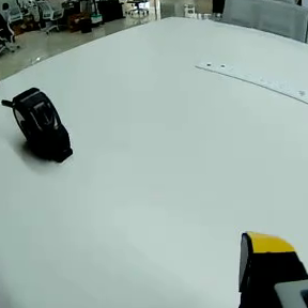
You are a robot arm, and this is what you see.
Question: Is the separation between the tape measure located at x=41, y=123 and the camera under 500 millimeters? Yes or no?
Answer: Yes.

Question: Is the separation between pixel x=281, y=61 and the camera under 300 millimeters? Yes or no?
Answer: No.

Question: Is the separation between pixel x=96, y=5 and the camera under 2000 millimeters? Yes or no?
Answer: No.

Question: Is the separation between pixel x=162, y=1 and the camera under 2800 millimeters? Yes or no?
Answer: No.

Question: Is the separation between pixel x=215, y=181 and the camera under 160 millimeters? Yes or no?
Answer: No.

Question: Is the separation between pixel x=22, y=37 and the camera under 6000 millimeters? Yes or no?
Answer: Yes.

